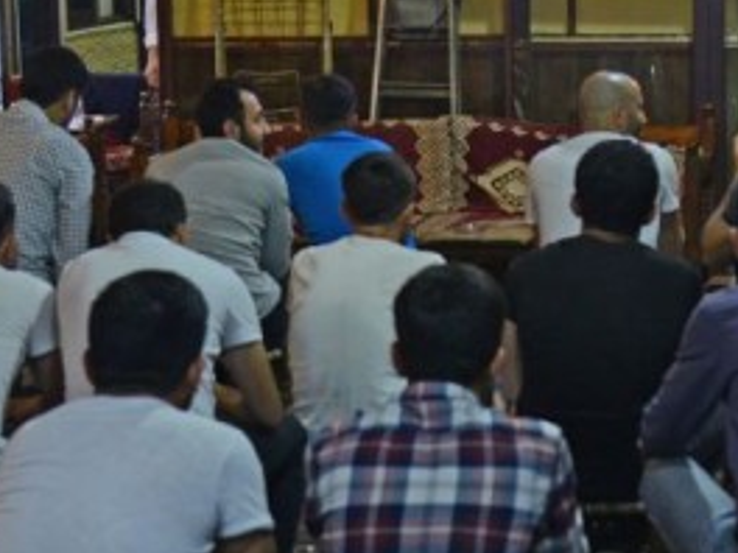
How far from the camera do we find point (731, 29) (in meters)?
12.2

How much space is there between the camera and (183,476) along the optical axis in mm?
4231

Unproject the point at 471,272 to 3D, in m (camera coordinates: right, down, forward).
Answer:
(0.18, -0.01, 4.49)

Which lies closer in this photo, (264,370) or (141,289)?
(141,289)

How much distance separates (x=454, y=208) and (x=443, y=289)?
280 inches

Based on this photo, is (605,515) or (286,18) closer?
(605,515)

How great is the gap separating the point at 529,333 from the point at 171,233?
0.92m

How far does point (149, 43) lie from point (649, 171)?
28.0 ft

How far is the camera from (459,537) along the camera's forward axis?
414cm

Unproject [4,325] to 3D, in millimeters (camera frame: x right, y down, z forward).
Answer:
(-862, 116, 6212)

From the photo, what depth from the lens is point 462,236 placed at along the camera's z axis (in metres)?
10.5

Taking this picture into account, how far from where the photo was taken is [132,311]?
4407mm

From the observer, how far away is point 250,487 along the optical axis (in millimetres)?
4289

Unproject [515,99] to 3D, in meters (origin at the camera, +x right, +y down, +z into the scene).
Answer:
(0.70, -0.85, 12.41)

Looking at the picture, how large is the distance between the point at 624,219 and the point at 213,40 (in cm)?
669

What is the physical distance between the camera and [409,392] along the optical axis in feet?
14.1

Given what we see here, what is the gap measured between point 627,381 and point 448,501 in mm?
2114

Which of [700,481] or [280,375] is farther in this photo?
[280,375]

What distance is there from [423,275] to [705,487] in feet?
4.78

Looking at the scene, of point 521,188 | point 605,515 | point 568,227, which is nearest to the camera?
point 605,515

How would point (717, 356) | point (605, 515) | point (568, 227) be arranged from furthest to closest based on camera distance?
point (568, 227)
point (605, 515)
point (717, 356)

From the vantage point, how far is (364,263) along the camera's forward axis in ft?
20.7

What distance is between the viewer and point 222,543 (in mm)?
4303
